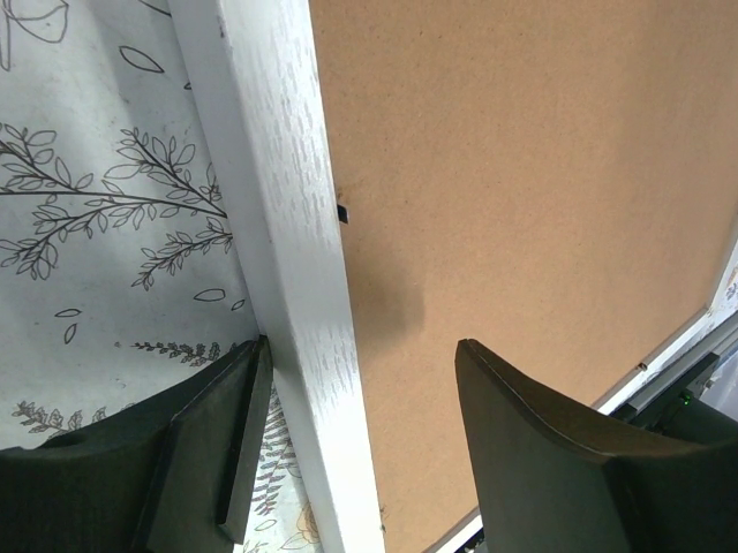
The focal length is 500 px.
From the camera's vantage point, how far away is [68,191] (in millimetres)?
102

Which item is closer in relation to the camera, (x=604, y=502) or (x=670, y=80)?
(x=604, y=502)

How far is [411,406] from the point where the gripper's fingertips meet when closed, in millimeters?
71

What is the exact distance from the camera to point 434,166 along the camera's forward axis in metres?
0.159

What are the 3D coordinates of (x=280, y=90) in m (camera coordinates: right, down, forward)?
(-0.019, -0.040, 0.106)

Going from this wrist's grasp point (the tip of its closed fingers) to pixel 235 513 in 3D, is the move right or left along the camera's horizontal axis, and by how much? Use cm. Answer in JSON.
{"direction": "left", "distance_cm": 2.8}

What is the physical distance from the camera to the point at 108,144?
10.3 cm

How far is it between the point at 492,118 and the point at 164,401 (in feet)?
0.440

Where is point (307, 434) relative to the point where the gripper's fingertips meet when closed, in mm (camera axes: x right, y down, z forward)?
(-18, 33, 16)

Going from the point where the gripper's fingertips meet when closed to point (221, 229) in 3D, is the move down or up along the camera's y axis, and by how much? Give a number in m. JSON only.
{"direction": "up", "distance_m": 0.032}

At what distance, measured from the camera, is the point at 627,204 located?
0.852 ft

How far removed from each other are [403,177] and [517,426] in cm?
8.8

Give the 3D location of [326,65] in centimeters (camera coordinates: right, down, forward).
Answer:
(-1.0, -5.2, 12.1)

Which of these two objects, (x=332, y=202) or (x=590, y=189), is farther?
(x=590, y=189)

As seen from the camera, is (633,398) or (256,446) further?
(633,398)

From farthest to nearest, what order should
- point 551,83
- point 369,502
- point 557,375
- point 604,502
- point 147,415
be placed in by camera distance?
point 557,375 → point 369,502 → point 551,83 → point 147,415 → point 604,502

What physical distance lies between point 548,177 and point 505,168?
0.031m

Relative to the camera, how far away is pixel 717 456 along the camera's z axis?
4.1cm

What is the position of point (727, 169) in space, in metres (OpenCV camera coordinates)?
(0.243, -0.072, 0.333)

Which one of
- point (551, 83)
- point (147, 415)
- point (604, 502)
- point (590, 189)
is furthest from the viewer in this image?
point (590, 189)

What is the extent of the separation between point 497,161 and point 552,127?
0.107 feet

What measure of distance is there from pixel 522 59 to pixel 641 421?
1.383ft

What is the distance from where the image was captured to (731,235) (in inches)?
15.91

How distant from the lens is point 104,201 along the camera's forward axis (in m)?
0.107

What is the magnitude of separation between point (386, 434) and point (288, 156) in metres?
0.133

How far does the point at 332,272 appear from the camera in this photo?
0.136m

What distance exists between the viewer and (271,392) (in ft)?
0.502
